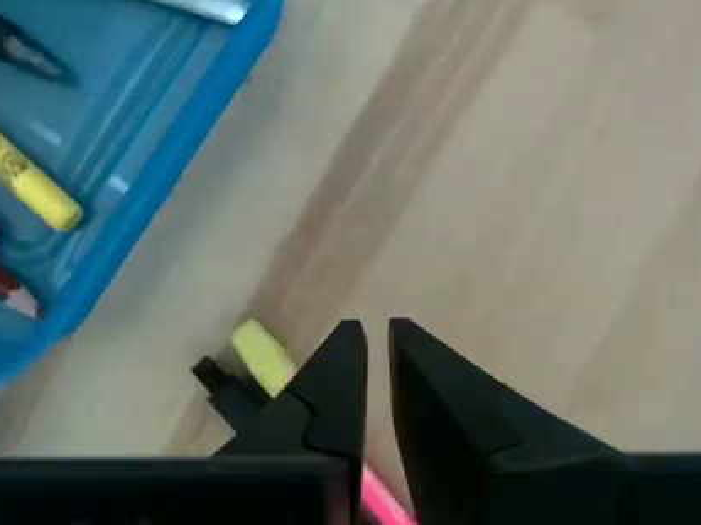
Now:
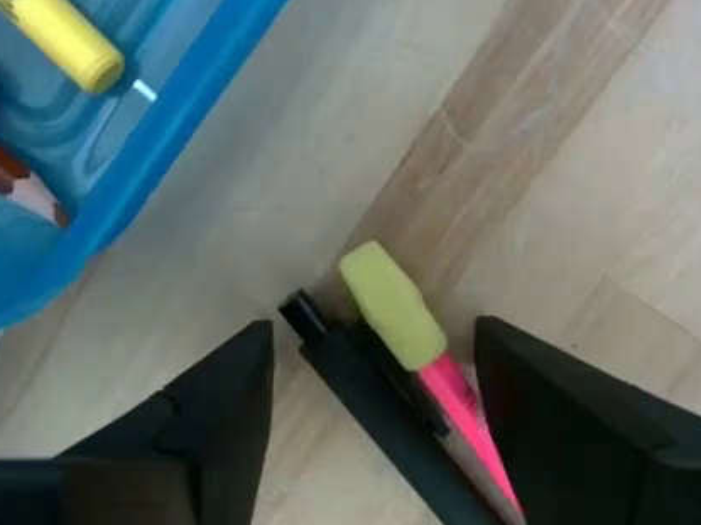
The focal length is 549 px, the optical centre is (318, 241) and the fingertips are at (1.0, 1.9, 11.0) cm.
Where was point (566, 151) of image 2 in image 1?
[377, 249]
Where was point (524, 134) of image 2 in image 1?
[352, 241]
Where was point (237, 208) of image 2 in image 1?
[167, 303]
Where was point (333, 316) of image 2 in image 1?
[229, 372]
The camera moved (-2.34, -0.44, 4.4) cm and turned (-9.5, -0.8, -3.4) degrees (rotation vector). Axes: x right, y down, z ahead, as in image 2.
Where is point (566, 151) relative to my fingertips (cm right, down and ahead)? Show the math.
In image 1: (377, 249)
Lens distortion: small
Without the rotation = (377, 249) rotated by (9.5, 0.8, 3.4) degrees = (388, 161)
Disparity in x = 388 - 566 = -178 px
Pixels from centre = 388 - 318 = 70 px
Depth = (focal length * move right - pixels from centre * move ahead) / disparity = (549 * (-2.34) - 70 * 4.4) / (-178) = (-1284.66 - 308) / (-178) = -1592.66 / (-178) = 8.9 cm
Right of the camera = (x - centre x) * depth / focal length = (566 - 318) * 8.9 / 549 = 4.0 cm
Down from the camera = (y - centre y) * depth / focal length = (151 - 241) * 8.9 / 549 = -1.5 cm
From the fingertips = (right, down, depth) - fingertips = (4.0, -1.5, 8.9) - (1.0, 1.9, 11.0) = (3.0, -3.4, -2.1) cm
Between the fingers? no
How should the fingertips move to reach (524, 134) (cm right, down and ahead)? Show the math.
In image 1: (352, 241)
Lens distortion: small
Without the rotation = (352, 241) rotated by (9.5, 0.8, 3.4) degrees = (363, 151)
Disparity in x = 363 - 524 = -161 px
Pixels from centre = 363 - 318 = 45 px
Depth = (focal length * move right - pixels from centre * move ahead) / disparity = (549 * (-2.34) - 45 * 4.4) / (-161) = (-1284.66 - 198) / (-161) = -1482.66 / (-161) = 9.2 cm
Right of the camera = (x - centre x) * depth / focal length = (524 - 318) * 9.2 / 549 = 3.5 cm
Down from the camera = (y - centre y) * depth / focal length = (134 - 241) * 9.2 / 549 = -1.8 cm
From the fingertips = (right, down, depth) - fingertips = (3.5, -1.8, 9.2) - (1.0, 1.9, 11.0) = (2.5, -3.7, -1.8) cm
Between the fingers? no
